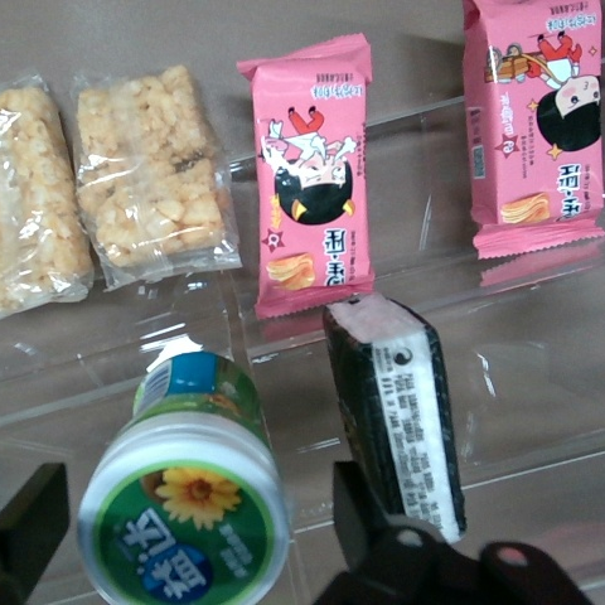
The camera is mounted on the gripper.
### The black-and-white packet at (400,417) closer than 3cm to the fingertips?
no

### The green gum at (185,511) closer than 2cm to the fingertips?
no

